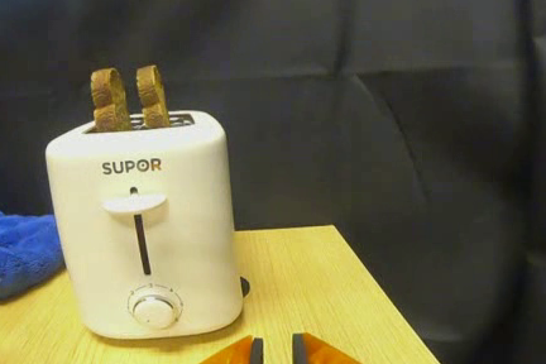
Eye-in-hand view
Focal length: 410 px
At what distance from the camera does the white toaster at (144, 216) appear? 9.3 in.
